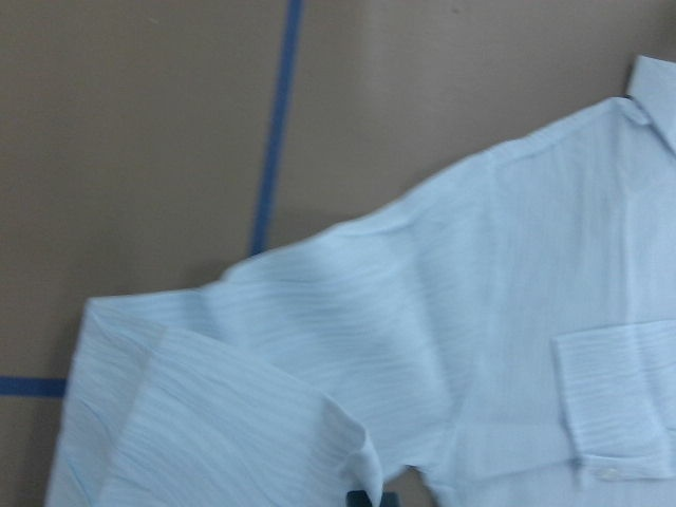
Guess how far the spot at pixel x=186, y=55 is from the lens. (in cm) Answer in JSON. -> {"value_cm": 29.9}
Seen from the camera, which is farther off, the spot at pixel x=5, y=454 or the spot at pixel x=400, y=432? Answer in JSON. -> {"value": "spot at pixel x=400, y=432"}
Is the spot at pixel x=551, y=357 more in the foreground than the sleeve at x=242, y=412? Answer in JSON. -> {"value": false}
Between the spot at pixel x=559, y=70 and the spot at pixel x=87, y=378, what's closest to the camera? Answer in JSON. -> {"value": "spot at pixel x=87, y=378"}
